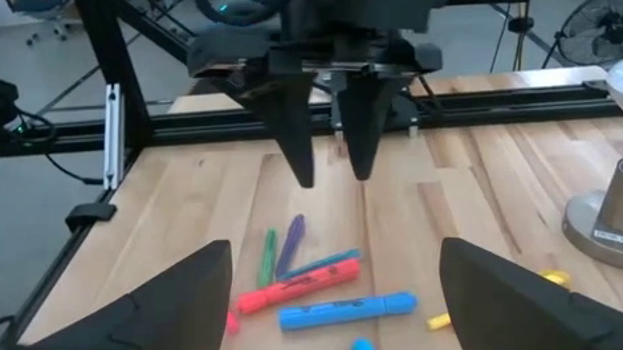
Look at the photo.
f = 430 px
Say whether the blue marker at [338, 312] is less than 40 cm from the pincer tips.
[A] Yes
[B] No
A
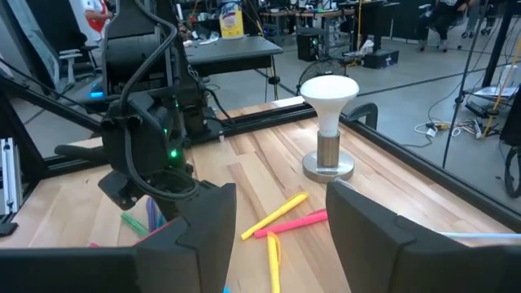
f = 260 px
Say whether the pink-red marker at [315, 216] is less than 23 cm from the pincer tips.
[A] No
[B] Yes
A
